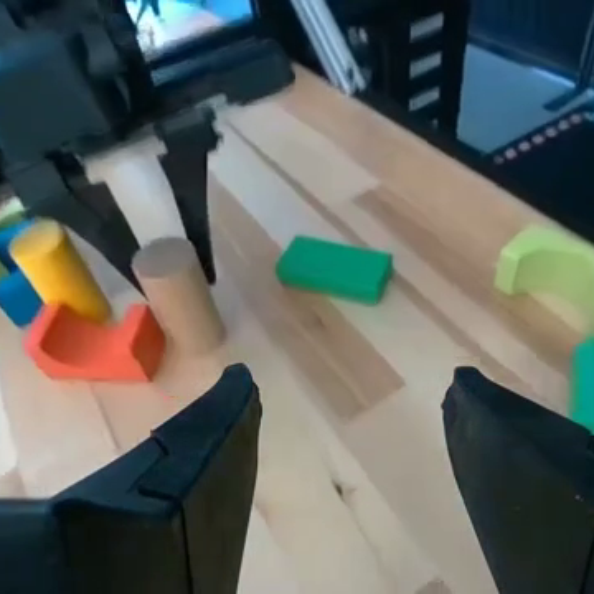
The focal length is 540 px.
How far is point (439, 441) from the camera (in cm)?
23.5
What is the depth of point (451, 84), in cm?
63.9
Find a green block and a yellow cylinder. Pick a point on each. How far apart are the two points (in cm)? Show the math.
Green block: at (345, 271), depth ≈ 29.2 cm
Yellow cylinder: at (48, 258), depth ≈ 26.7 cm
Offset across the image ≈ 15.1 cm
Depth offset = 29.2 − 26.7 = 2.5 cm
Distance = √(offset across the image² + depth offset²) = √(15.1² + 2.5²) = 15.3 cm
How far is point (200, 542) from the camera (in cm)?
6.5
